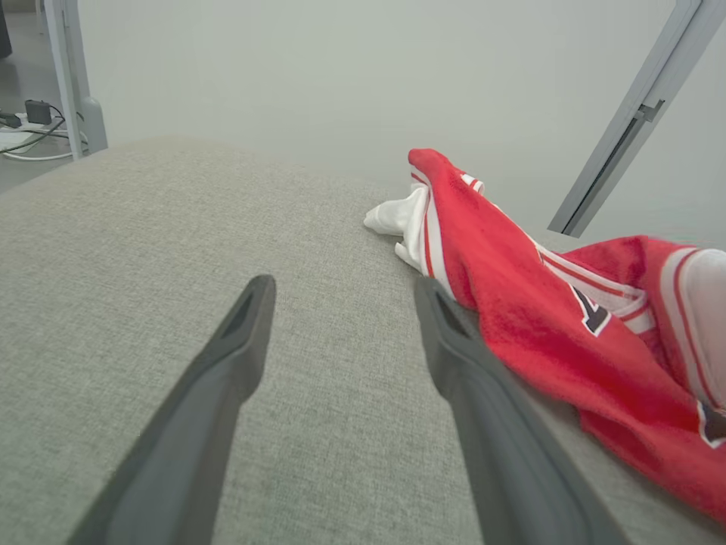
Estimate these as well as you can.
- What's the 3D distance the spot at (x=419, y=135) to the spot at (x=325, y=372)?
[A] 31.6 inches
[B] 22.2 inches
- B
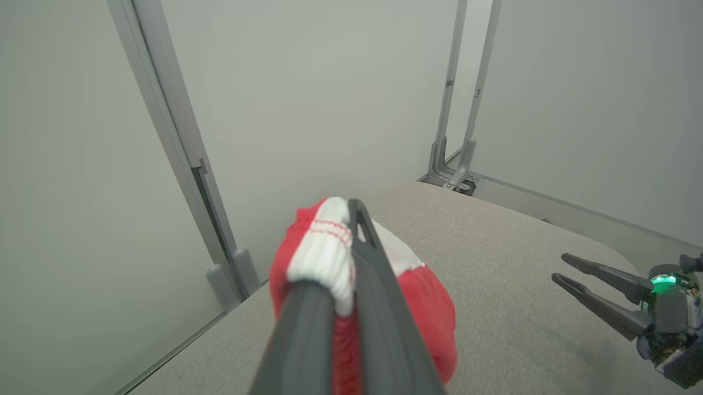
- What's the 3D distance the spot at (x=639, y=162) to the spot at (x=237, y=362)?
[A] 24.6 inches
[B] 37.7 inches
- B
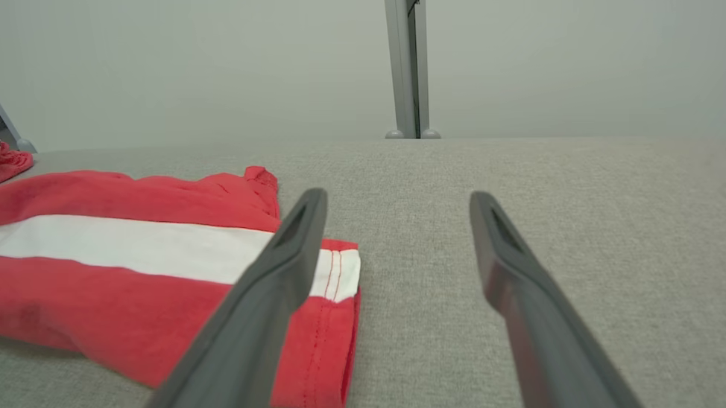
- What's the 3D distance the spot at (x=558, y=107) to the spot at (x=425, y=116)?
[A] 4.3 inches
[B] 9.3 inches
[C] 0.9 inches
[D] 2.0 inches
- B
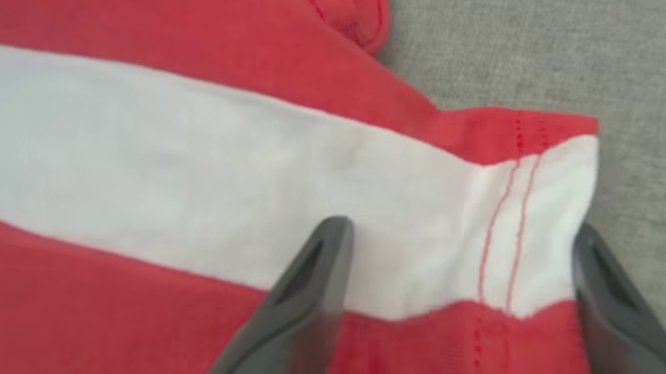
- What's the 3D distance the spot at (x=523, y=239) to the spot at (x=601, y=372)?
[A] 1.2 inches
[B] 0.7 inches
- A
